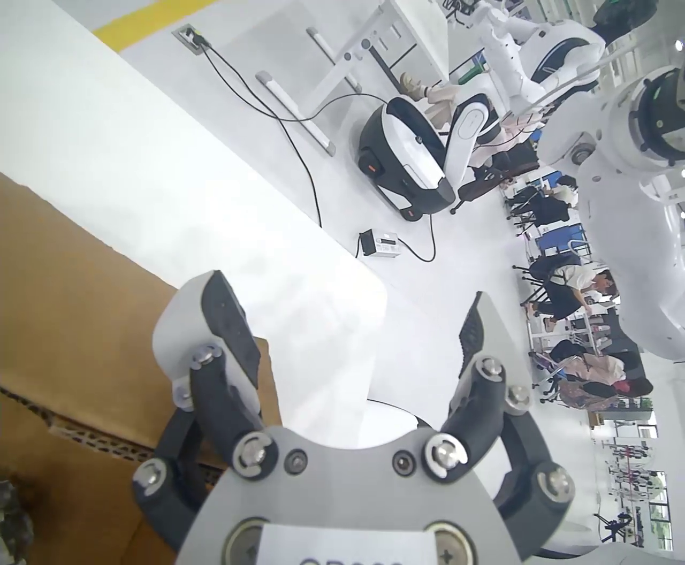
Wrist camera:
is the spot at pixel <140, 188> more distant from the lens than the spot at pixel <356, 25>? No
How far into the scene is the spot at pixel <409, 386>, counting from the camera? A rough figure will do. The image puts the spot at pixel <409, 386> at a depth of 151 centimeters.
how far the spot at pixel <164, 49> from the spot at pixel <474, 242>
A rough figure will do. The real-world distance between the spot at pixel <164, 49> and the spot at pixel <474, 242> is approximately 269 centimeters.
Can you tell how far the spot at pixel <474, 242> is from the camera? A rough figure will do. The camera sees the spot at pixel <474, 242> at a depth of 262 centimeters.
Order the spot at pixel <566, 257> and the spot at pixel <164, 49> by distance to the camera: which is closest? Between the spot at pixel <566, 257> and the spot at pixel <164, 49>, the lens is nearest to the spot at pixel <164, 49>.
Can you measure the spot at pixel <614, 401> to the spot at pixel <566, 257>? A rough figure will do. The actual distance between the spot at pixel <614, 401> and the spot at pixel <566, 257> is close to 201 centimeters.
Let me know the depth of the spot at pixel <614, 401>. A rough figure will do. The spot at pixel <614, 401> appears at a camera distance of 272 centimeters.
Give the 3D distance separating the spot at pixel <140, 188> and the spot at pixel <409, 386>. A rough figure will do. distance from the spot at pixel <140, 188> to the spot at pixel <409, 386> is roughly 156 centimeters
